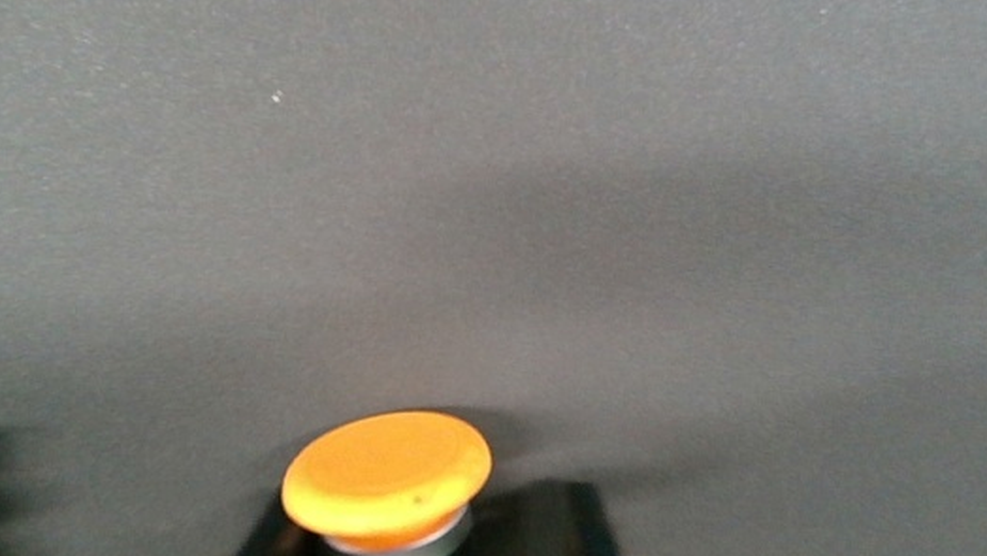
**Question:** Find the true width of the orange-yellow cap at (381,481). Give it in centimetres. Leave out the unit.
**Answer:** 3.9

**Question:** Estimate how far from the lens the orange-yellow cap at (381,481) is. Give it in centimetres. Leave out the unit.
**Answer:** 13.6

